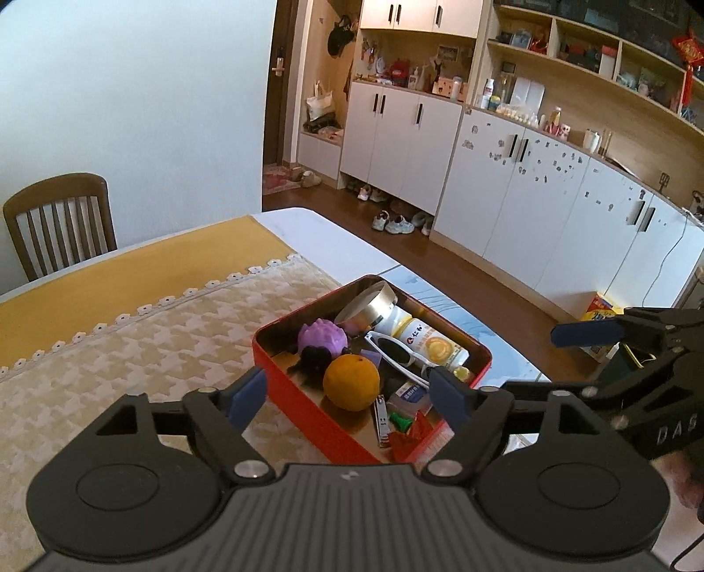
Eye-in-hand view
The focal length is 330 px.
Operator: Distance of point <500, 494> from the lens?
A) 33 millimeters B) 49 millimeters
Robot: B
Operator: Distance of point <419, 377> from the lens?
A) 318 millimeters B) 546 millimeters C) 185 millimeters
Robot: A
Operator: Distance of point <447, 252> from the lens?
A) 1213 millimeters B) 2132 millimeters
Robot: B
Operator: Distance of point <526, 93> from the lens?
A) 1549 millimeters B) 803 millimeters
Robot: A
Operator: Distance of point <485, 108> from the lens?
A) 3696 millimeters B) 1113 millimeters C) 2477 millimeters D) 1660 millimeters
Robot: D
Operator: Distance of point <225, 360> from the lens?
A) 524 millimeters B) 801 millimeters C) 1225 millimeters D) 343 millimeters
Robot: D
